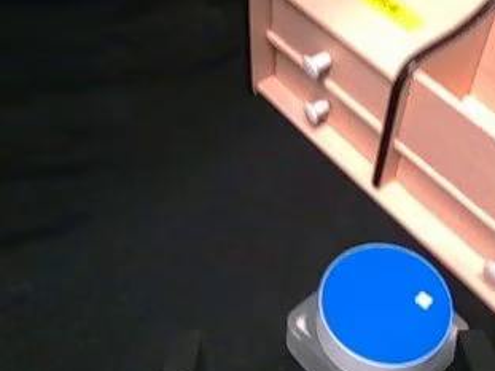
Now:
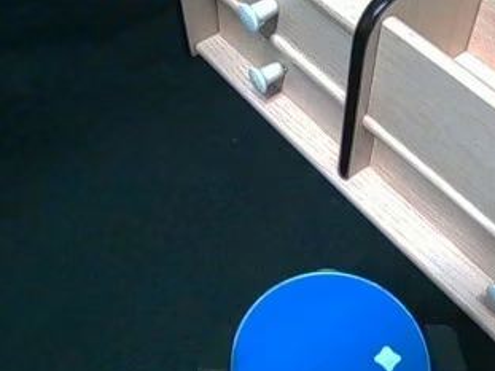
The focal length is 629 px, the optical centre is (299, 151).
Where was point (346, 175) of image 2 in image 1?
[378, 186]
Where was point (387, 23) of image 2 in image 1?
[416, 75]
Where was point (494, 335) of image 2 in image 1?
[487, 301]
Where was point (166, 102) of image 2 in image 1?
[235, 128]
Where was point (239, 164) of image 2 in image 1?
[295, 177]
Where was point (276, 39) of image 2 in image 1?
[327, 83]
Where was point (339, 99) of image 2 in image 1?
[376, 129]
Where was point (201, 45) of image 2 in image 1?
[261, 84]
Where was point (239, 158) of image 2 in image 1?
[294, 172]
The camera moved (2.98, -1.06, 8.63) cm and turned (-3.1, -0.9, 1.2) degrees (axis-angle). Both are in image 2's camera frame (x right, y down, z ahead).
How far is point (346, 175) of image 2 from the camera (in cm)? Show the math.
Match in image 1: (378, 186)
Lens distortion: small
Without the rotation = (378, 186) rotated by (3.1, 0.9, -1.2) degrees = (388, 150)
Shift in x = 388 - 346 = 42 px
Pixels from centre = 388 - 299 = 89 px
Depth = (focal length * move right - pixels from centre * move ahead) / shift = (629 * 2.98 - 89 * 8.63) / 42 = (1874.42 - 768.07) / 42 = 1106.35 / 42 = 26.3 cm
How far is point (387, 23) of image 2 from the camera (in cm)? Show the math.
Match in image 1: (416, 75)
Lens distortion: small
Without the rotation = (416, 75) rotated by (3.1, 0.9, -1.2) degrees = (425, 37)
Shift in x = 425 - 387 = 38 px
Pixels from centre = 425 - 299 = 126 px
Depth = (focal length * move right - pixels from centre * move ahead) / shift = (629 * 2.98 - 126 * 8.63) / 38 = (1874.42 - 1087.38) / 38 = 787.04 / 38 = 20.7 cm
